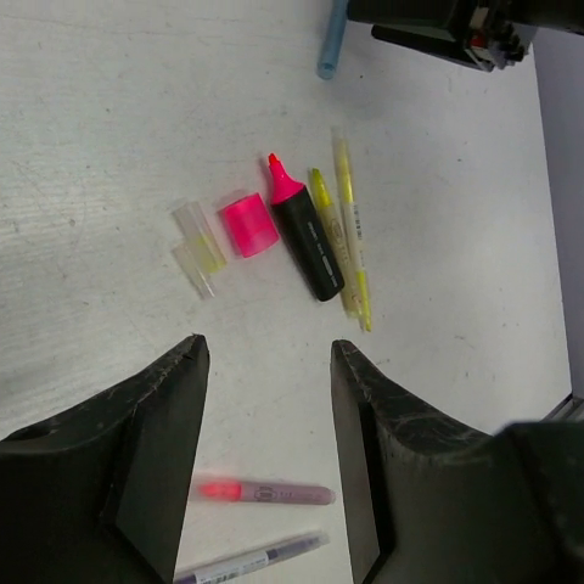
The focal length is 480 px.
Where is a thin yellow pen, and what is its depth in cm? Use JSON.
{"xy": [351, 215], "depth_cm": 33.0}
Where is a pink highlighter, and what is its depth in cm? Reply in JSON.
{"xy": [295, 212], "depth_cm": 29.0}
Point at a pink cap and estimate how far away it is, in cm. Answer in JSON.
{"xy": [251, 228], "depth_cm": 27.2}
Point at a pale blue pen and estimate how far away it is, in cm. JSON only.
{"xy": [332, 45], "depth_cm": 32.2}
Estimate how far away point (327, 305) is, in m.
0.328
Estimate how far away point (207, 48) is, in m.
0.269
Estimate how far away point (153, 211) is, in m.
0.249
